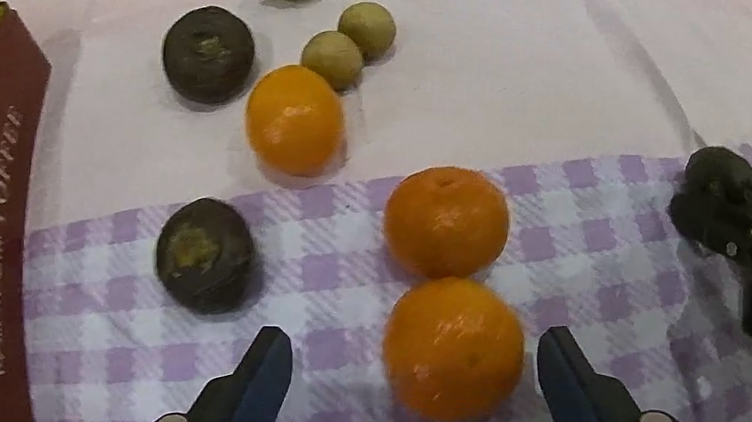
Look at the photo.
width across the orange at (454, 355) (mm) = 38
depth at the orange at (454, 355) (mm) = 110
